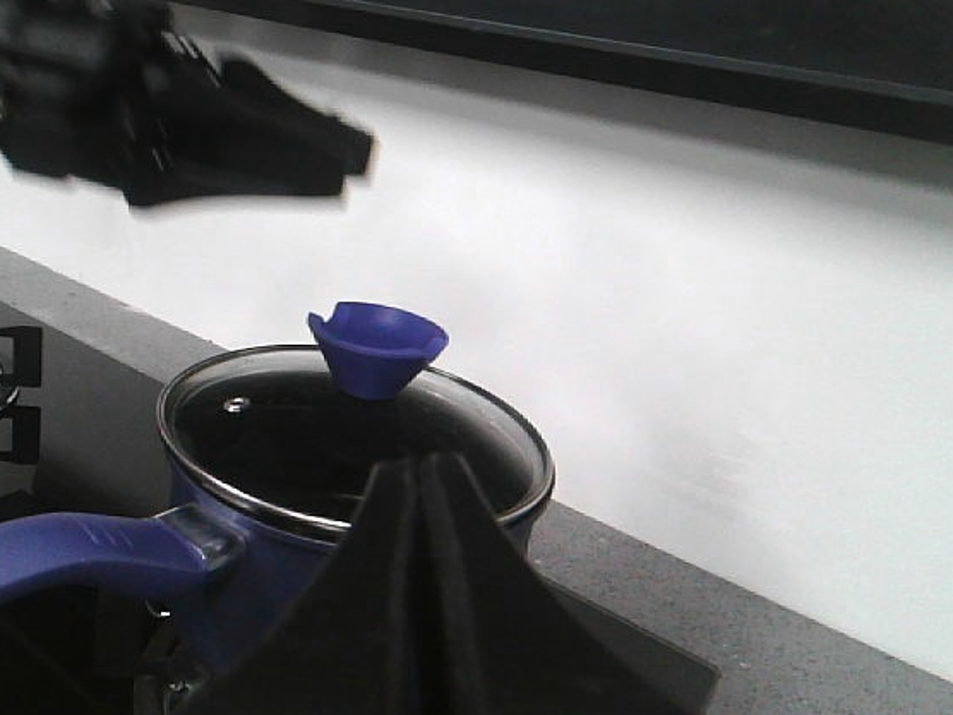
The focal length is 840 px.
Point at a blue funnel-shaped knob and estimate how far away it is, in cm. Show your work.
Location: (362, 357)
Opposite edges: (323, 350), (441, 350)
Size in the image = 441 - 323 = 118 px
Actual size ≈ 5.0 cm
Depth = focal length · actual size / size in the image = 840 · 5.0 / 118 = 35.6 cm
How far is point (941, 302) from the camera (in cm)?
46.9
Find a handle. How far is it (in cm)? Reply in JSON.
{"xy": [156, 558], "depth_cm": 28.7}
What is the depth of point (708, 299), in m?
0.538
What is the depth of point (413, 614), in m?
0.083
